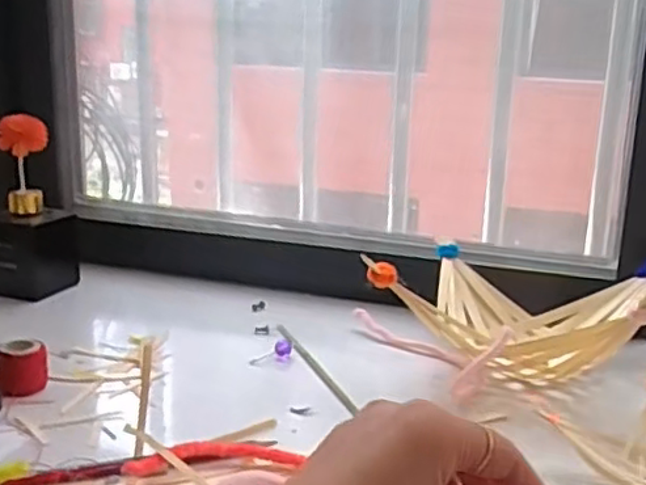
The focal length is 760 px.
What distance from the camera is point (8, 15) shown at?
813 millimetres

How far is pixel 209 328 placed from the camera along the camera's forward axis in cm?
68.4

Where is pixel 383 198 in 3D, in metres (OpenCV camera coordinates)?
(0.070, -0.051, 0.879)

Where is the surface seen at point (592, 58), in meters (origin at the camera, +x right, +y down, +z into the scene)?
(0.275, -0.188, 0.769)

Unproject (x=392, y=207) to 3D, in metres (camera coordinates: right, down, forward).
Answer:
(0.080, -0.040, 0.875)

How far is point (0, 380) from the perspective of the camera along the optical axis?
1.793 feet

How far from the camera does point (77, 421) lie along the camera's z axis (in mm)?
515

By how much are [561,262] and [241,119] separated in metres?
0.42

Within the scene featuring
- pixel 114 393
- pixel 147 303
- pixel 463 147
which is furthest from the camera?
pixel 463 147

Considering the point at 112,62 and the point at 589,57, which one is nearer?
the point at 589,57

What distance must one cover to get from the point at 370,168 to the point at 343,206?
5.7 centimetres

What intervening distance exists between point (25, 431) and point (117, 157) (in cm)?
52.4

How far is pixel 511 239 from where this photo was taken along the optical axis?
0.83m

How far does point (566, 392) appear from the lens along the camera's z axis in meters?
0.58

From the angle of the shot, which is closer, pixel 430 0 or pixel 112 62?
pixel 430 0

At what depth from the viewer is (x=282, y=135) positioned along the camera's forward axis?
2.979 feet

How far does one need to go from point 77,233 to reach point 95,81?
0.24 metres

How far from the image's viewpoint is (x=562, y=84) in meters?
0.79

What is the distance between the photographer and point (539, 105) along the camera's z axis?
0.80 metres

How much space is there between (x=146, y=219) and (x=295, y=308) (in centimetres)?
22.3

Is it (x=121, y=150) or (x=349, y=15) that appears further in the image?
(x=121, y=150)

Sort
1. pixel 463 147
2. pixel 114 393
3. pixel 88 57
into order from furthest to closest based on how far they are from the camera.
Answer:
pixel 88 57
pixel 463 147
pixel 114 393
